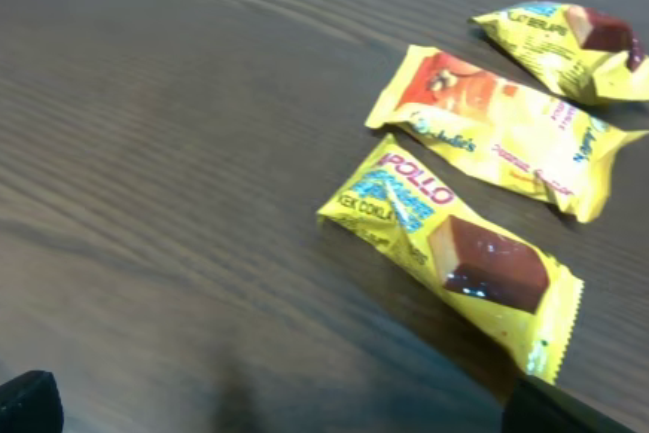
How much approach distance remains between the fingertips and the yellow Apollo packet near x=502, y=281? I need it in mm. 85 mm
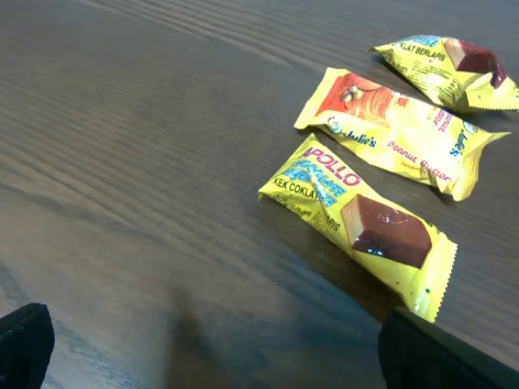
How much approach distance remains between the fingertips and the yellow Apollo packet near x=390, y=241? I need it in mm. 84 mm
